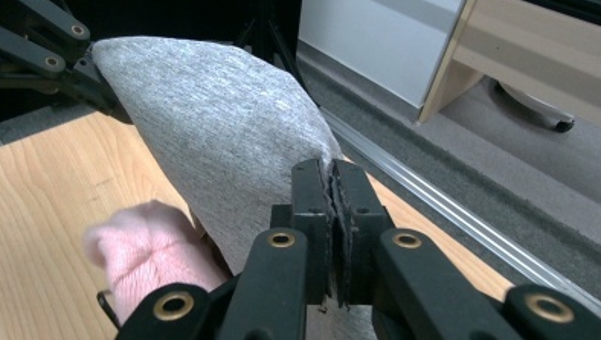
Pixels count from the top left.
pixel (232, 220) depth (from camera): 14 centimetres
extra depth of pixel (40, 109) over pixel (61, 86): 119 centimetres
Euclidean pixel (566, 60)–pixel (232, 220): 122 centimetres
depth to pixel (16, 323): 31 centimetres
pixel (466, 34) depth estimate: 116 centimetres
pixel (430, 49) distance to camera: 125 centimetres
